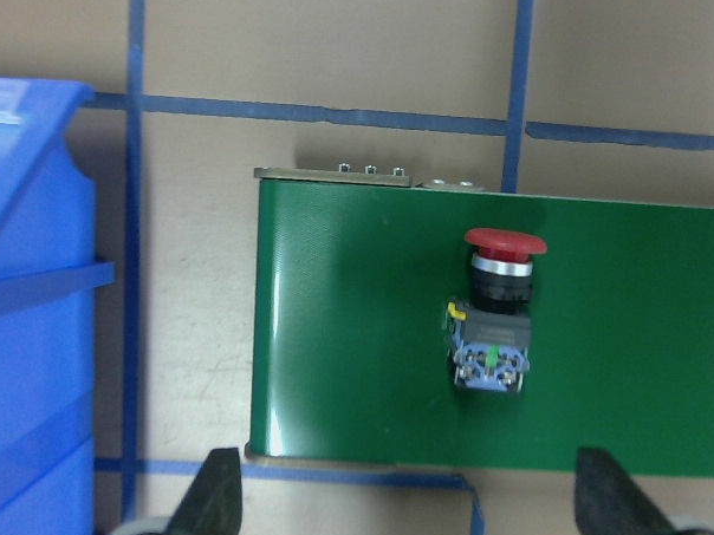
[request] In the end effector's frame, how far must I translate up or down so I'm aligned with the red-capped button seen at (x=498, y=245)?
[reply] Up: 5.3 cm
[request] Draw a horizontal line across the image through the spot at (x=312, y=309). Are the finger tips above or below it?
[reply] Below
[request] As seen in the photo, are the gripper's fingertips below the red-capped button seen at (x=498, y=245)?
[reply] Yes
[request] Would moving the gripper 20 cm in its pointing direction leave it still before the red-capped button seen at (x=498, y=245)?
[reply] No
